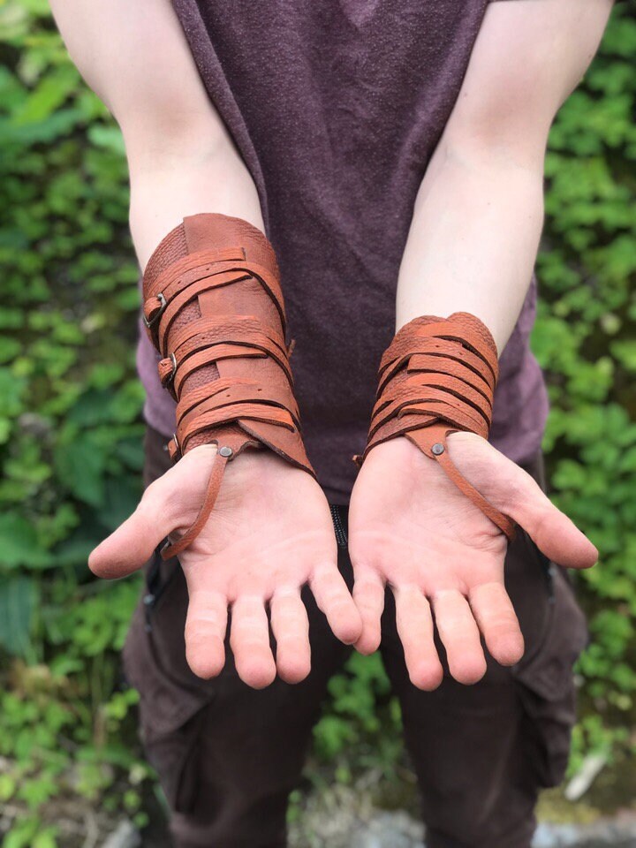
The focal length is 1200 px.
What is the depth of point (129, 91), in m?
0.843
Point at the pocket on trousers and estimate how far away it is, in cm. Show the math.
Location: (168, 703)
Edges: (141, 604), (185, 811)
Apparent span = sqrt((185 - 141)^2 + (811 - 604)^2) = 212 px
Real span ≈ 17.0 cm
Depth = focal length * real span / apparent span = 1200 * 17.0 / 212 = 96.2 cm
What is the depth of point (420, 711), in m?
0.959
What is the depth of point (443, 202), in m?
0.864
